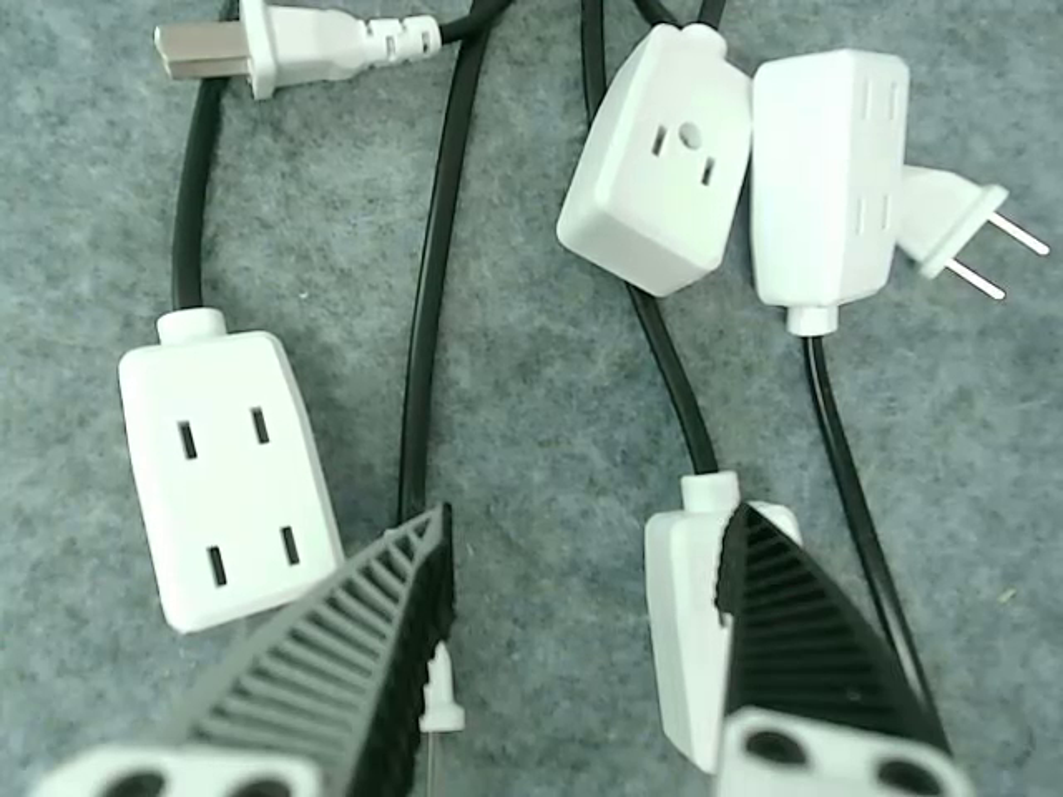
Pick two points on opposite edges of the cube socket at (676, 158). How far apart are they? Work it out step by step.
Physical size ~ 3.3 cm
Edge pixels: (591, 129), (742, 182)
Apparent size = sqrt((742 - 591)**2 + (182 - 129)**2) = 160 px
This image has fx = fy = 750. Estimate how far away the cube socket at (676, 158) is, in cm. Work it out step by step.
Depth = focal length * physical size / apparent size = 750 * 3.3 / 160 = 15.5 cm
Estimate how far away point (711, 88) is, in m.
0.15
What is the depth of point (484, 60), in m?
0.17
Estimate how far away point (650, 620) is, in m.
0.16
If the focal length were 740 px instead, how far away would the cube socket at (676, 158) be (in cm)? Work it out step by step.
Depth = focal length * physical size / apparent size = 740 * 3.3 / 160 = 15.3 cm
